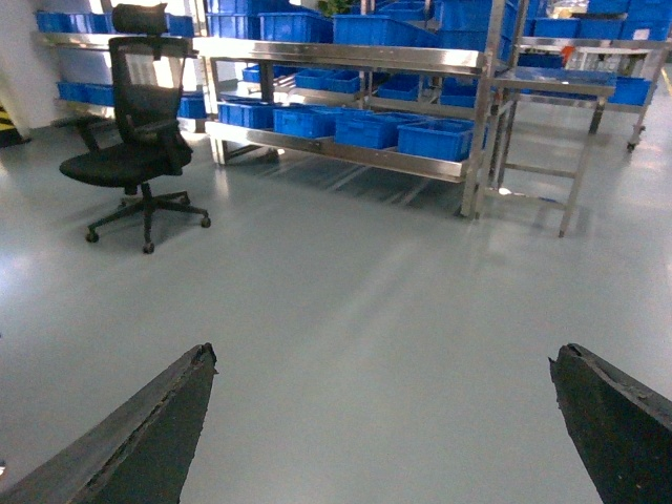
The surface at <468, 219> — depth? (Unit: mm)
~2477 millimetres
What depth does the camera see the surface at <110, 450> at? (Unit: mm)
~66 millimetres
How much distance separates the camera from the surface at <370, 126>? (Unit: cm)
~246.1 centimetres
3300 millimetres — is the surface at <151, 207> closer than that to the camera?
yes
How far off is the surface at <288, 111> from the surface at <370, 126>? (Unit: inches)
~21.8 inches
